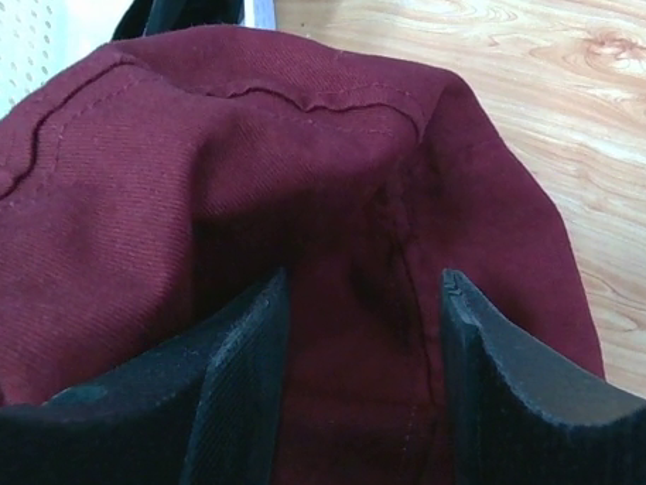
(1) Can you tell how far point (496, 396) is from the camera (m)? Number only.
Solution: 0.074
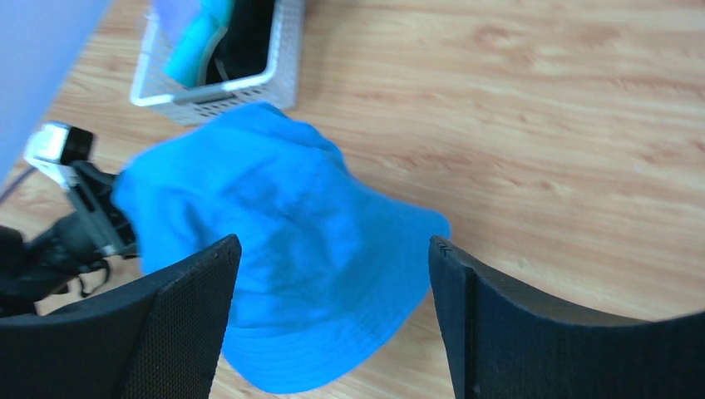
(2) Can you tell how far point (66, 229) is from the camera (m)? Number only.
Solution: 0.350
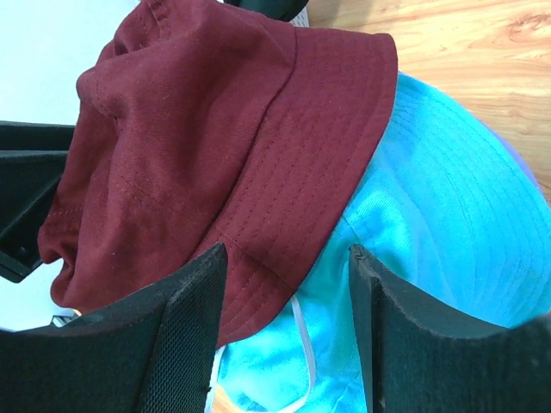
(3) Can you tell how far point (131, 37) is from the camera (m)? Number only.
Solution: 0.180
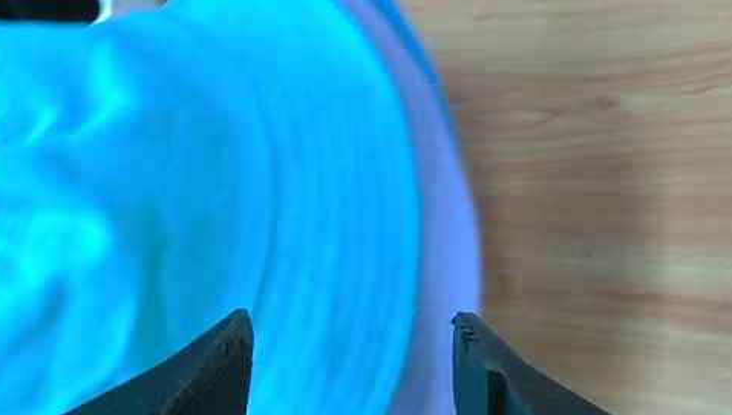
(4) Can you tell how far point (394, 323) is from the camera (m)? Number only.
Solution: 0.215
